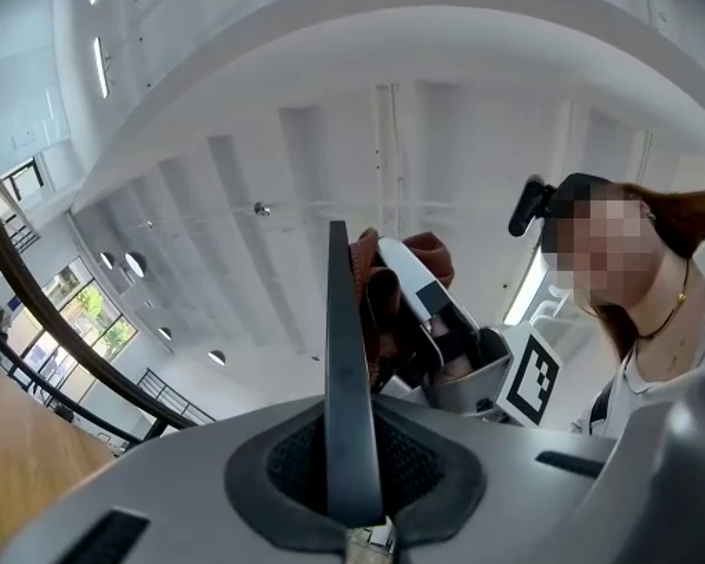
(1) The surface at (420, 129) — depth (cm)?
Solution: 186.2 centimeters
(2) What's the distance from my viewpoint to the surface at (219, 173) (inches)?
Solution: 114.7 inches
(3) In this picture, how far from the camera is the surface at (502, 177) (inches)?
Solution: 73.2 inches
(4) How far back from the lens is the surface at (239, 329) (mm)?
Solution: 5274 millimeters
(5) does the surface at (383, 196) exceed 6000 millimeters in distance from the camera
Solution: no
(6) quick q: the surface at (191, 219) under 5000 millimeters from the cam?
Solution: yes
